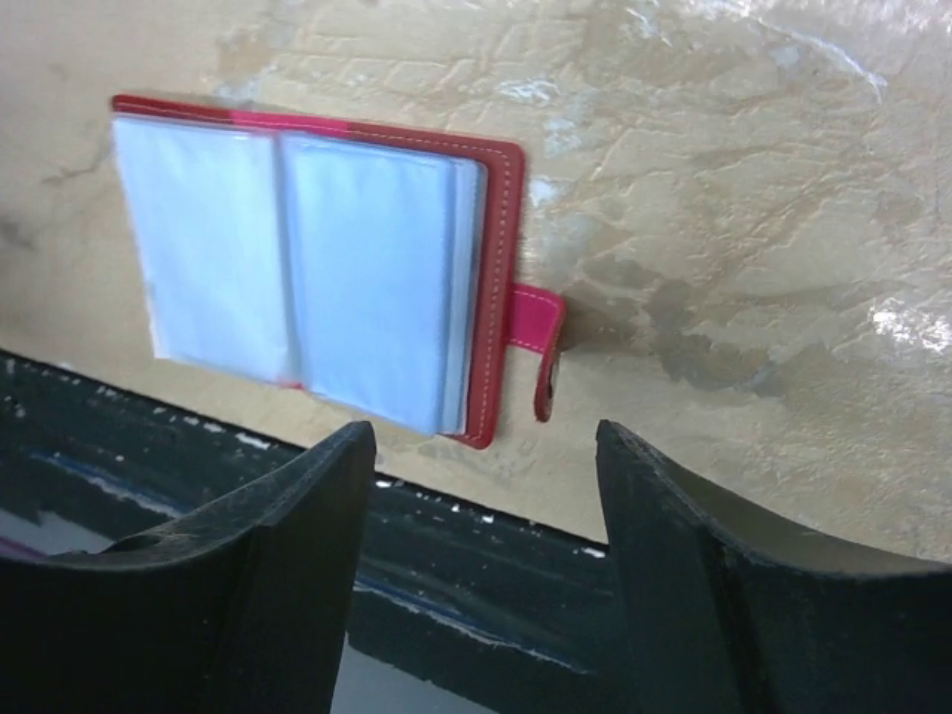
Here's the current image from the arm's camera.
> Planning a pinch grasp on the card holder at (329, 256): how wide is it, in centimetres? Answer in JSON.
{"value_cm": 9.8}
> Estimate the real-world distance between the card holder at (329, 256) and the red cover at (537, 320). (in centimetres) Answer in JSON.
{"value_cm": 7.1}
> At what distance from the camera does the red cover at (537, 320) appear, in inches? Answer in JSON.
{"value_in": 7.3}
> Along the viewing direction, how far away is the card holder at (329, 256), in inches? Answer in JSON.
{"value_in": 7.5}
